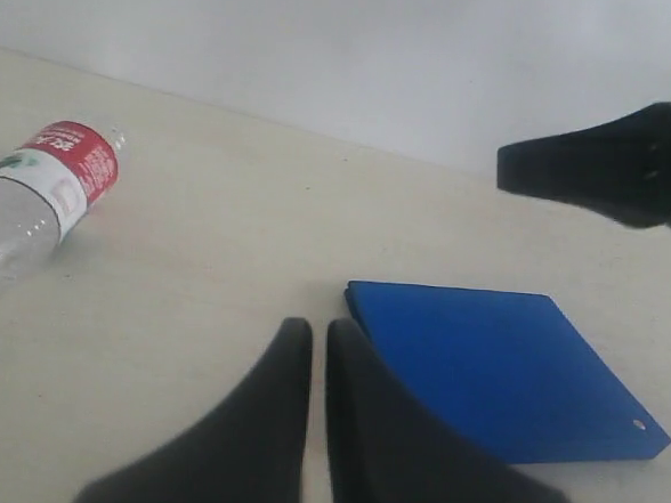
Operator: Which has the lower depth value, pixel (510, 123) or pixel (518, 422)?
Robot: pixel (518, 422)
Operator: What is the distance between the camera and pixel (506, 220)? Give it in mm.
Robot: 658 millimetres
Operator: Is pixel (178, 431) more remote from the camera than pixel (551, 230)? Write 1 for yes and 0 for no.
Robot: 0
Operator: How far apart are pixel (178, 431) and pixel (421, 256) in real space, point to point? Give it in mm.
Robot: 297 millimetres
Operator: Not the pixel distance, the real one: how far is pixel (229, 63) from pixel (506, 220)? Give it in mm.
Robot: 376 millimetres
Operator: Which sits in front relative to the camera, pixel (421, 256) or pixel (229, 63)?
Robot: pixel (421, 256)
